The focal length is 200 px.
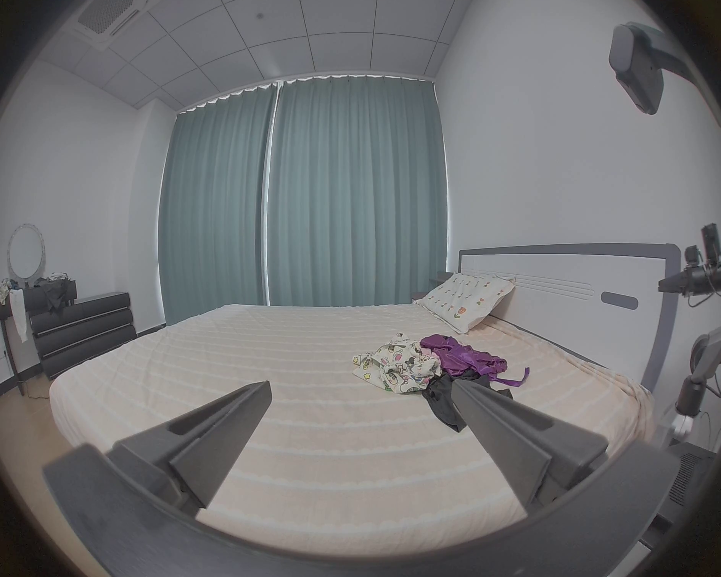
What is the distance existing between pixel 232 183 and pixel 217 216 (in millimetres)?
386

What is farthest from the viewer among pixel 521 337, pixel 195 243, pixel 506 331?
pixel 195 243

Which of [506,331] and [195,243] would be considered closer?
[506,331]

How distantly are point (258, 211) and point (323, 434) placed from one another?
6.512ft

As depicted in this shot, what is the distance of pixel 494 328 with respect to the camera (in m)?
0.95

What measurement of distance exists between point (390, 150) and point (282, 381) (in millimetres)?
2080

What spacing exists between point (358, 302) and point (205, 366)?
1.45m

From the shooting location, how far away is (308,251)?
1.83 m

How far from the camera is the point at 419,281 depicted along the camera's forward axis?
193.9 centimetres

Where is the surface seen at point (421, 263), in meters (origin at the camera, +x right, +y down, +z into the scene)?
(0.605, -0.245, 1.917)

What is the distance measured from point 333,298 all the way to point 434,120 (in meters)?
2.18

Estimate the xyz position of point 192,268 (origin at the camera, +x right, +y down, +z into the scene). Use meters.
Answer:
(-1.901, -0.221, 1.820)

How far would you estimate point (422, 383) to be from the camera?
49.8 centimetres

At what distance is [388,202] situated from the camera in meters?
1.78

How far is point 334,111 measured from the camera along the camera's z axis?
5.324 feet

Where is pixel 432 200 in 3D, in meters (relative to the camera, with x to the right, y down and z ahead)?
(0.716, -0.871, 1.800)

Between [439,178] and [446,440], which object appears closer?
[446,440]

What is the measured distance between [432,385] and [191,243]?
8.445 ft

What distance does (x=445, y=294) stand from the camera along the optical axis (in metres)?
1.35

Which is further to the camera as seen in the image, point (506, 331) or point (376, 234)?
point (376, 234)

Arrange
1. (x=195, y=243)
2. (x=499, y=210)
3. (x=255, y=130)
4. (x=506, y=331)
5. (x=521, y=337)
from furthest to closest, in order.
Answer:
(x=195, y=243) → (x=255, y=130) → (x=499, y=210) → (x=506, y=331) → (x=521, y=337)

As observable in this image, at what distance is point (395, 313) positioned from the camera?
1.36m

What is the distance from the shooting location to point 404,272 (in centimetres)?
189.5
